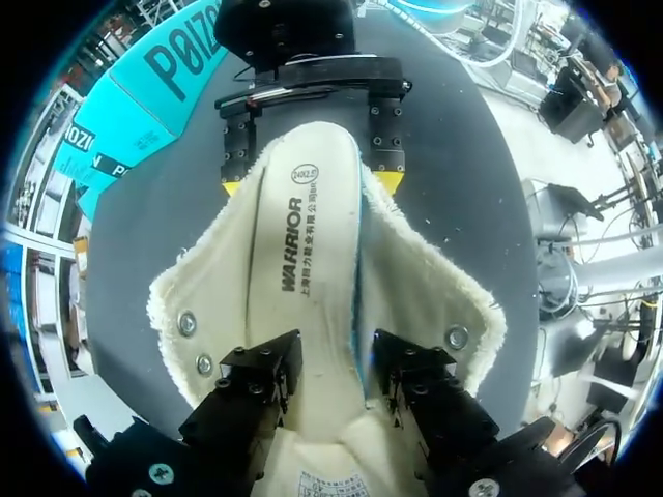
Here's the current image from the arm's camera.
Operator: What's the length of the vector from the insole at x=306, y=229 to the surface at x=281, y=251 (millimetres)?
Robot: approximately 17 mm
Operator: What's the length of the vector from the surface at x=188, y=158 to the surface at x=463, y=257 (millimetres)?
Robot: approximately 282 mm
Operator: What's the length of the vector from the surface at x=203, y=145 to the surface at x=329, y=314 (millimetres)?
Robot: approximately 220 mm
